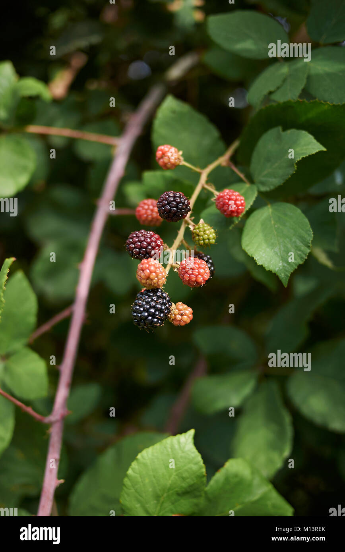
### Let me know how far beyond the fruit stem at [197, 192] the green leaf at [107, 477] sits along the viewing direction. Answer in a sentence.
The green leaf at [107, 477] is farther by 2.7 in.

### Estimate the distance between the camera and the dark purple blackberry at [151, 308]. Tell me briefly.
Around 7.9 in.

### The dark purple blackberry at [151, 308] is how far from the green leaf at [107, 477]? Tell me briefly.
Roughly 5.7 in in a straight line.

